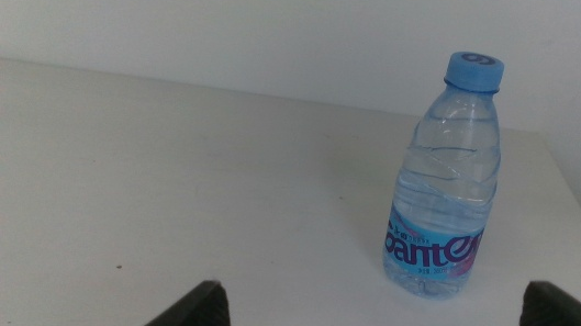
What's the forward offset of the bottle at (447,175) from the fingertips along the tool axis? 18.2 centimeters
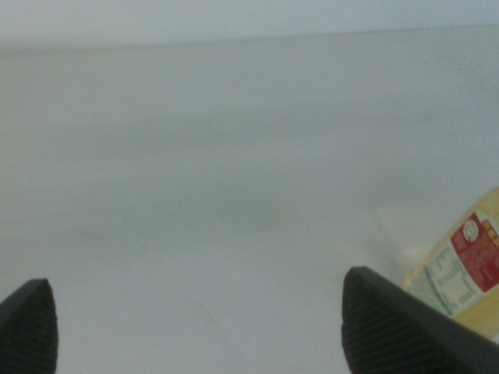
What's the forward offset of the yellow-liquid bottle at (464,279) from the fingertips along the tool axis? 14.9 centimeters
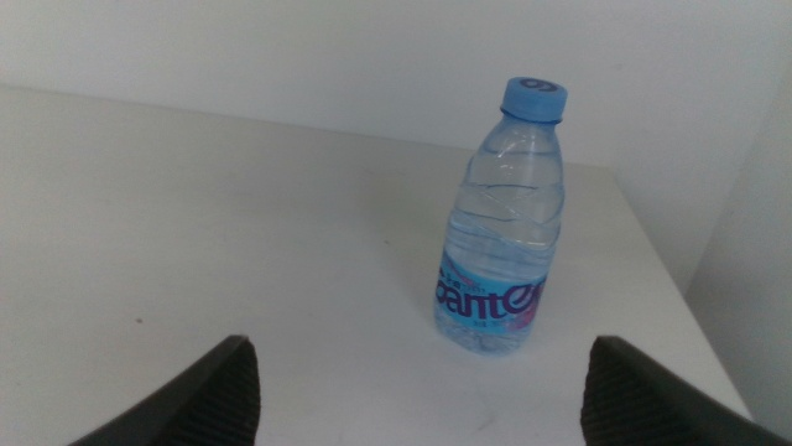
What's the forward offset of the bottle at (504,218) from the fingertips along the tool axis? 18.2 centimeters
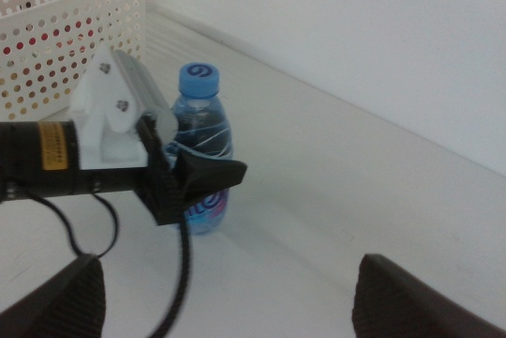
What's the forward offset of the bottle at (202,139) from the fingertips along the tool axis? 22.0 centimeters
